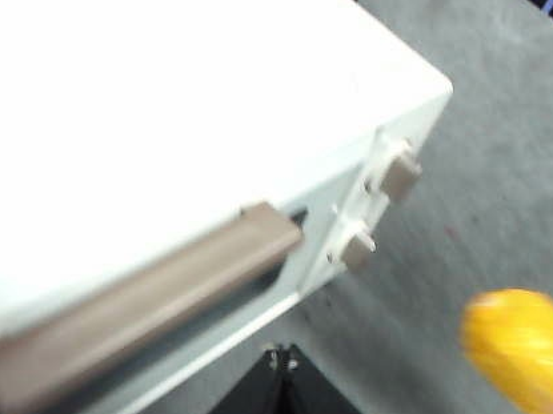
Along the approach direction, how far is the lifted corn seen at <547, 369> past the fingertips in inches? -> Roughly 4.5 inches ahead of the tips.
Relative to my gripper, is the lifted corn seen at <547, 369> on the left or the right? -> Confirmed: right.
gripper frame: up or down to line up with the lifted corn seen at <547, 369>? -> You'd move down.
